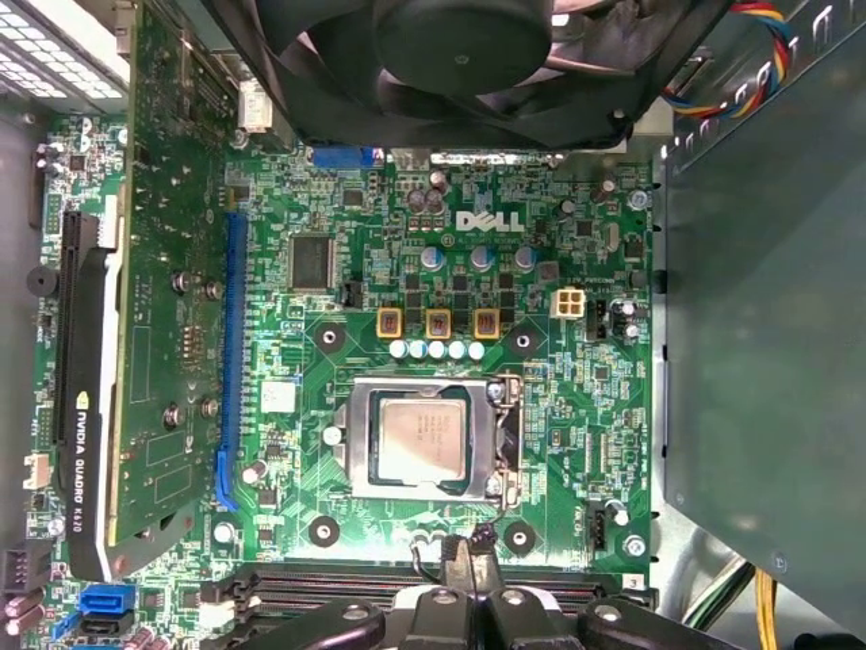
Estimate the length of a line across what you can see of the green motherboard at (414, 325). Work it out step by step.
True size ≈ 17.9 cm
Edge pixels: (119, 325), (650, 325)
Apparent size = 650 − 119 = 531 px
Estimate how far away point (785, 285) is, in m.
0.137
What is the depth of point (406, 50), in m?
0.111
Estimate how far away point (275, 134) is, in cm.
19.5
